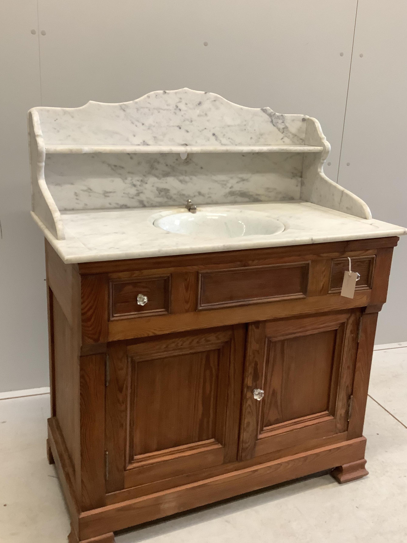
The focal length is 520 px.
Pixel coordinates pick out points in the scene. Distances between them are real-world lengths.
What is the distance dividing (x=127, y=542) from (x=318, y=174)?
1.33 metres

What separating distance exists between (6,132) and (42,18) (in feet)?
1.33

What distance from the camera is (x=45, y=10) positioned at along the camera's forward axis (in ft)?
5.70

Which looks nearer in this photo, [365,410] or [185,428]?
[185,428]

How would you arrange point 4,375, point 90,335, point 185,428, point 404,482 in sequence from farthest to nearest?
point 4,375
point 404,482
point 185,428
point 90,335

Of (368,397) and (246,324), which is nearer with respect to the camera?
(246,324)

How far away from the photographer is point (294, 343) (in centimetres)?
156

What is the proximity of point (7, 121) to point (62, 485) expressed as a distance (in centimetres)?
124

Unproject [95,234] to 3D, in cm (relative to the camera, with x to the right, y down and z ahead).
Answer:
(-29, -10, 137)

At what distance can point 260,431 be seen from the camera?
5.23 ft

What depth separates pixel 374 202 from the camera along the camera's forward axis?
2423 millimetres

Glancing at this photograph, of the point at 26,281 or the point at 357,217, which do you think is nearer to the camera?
the point at 357,217

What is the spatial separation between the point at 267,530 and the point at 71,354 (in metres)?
0.78

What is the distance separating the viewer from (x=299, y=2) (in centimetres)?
202

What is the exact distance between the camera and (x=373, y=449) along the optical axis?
1.92 m

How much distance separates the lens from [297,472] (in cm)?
167

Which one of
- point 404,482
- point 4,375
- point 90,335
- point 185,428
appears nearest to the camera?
point 90,335

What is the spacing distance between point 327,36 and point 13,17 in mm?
1215

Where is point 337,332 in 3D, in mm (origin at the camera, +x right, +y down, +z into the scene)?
(421, 192, 1627)

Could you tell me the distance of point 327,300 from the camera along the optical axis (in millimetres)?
1518

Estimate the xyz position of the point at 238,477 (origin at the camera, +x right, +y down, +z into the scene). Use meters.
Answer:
(0.11, 0.62, 1.58)

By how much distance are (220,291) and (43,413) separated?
3.54 feet

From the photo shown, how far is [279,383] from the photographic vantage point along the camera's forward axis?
1577 millimetres
